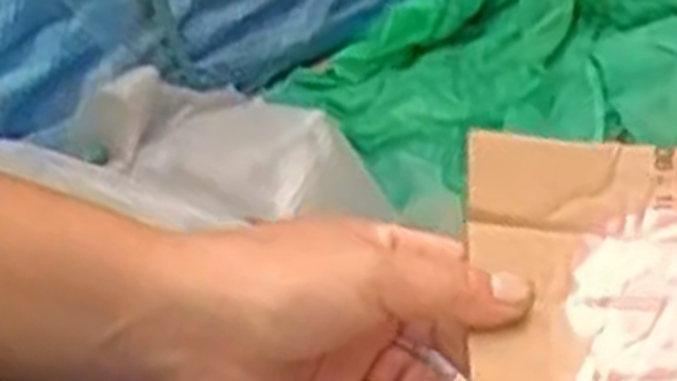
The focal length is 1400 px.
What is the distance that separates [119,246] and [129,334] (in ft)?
0.091

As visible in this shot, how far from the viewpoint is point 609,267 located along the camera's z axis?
50.3 centimetres

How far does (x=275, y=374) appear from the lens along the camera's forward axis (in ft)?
1.486

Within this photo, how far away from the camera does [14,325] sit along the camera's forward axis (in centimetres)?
44.2

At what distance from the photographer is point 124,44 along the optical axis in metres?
1.755

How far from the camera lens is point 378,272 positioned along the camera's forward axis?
459 millimetres

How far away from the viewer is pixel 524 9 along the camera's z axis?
1.813 m

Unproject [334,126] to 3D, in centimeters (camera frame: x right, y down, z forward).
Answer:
(-0.4, -7.7, 171.9)

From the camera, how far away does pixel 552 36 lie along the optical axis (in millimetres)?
1782

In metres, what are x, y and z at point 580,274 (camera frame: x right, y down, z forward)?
(0.087, 0.030, 0.500)

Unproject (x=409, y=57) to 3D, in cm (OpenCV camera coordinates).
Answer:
(9.3, -17.2, 183.2)

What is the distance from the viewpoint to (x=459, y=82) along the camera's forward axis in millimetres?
1819

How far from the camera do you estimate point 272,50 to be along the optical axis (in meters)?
1.813

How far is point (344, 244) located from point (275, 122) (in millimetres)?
1288

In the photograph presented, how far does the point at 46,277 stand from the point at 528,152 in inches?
7.15
